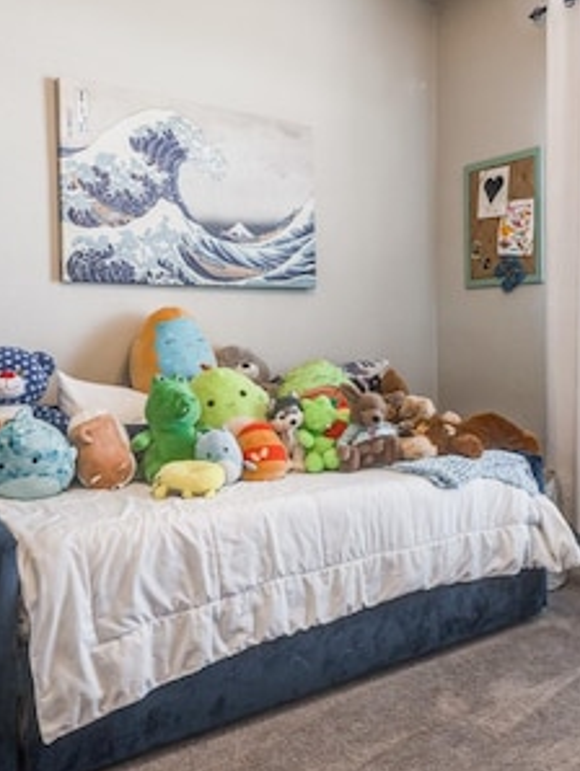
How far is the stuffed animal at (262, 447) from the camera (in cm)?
223.4
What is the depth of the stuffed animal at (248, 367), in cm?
288.5
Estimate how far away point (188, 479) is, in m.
1.99
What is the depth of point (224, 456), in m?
2.14
